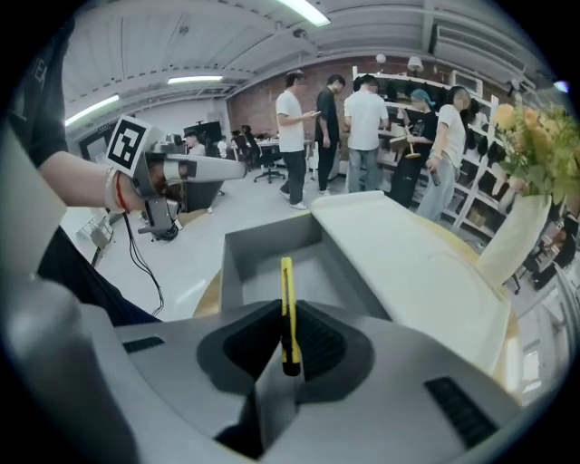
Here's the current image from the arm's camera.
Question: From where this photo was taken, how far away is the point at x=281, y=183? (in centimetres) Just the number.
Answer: 277.9

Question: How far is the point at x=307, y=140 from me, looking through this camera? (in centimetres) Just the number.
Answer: 279.7

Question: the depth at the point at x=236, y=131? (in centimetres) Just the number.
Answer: 305.1

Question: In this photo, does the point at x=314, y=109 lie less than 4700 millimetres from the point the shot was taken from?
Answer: Yes

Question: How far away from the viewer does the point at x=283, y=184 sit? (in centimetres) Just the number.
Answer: 272.6

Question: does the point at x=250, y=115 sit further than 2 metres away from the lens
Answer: Yes

